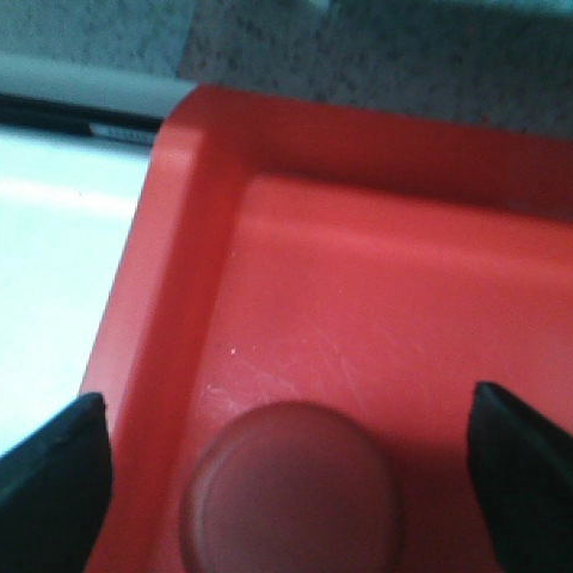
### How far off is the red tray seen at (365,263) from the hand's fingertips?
0.086 m

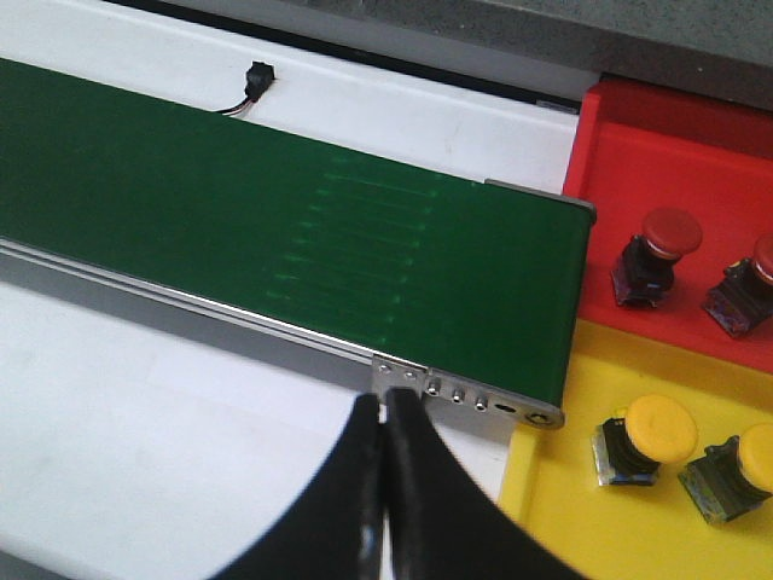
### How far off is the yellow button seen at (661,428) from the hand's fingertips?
0.251 m

